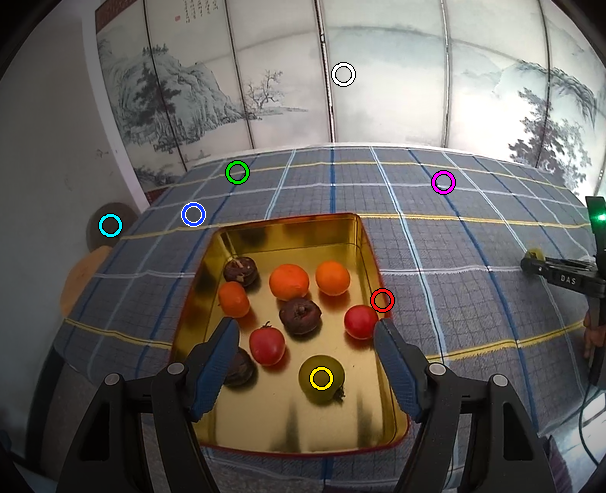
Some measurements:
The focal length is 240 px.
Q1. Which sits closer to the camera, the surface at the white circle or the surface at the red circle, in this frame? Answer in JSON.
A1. {"value": "surface at the red circle"}

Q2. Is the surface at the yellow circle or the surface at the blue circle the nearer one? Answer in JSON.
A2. {"value": "surface at the yellow circle"}

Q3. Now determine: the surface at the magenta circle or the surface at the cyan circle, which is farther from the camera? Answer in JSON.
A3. {"value": "surface at the cyan circle"}

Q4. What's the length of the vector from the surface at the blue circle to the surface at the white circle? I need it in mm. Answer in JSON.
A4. {"value_mm": 766}

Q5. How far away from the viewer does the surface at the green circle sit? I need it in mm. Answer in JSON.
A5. {"value_mm": 541}

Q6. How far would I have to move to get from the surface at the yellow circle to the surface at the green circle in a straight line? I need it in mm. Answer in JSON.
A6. {"value_mm": 509}

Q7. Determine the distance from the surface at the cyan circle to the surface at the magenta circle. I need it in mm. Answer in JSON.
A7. {"value_mm": 1736}

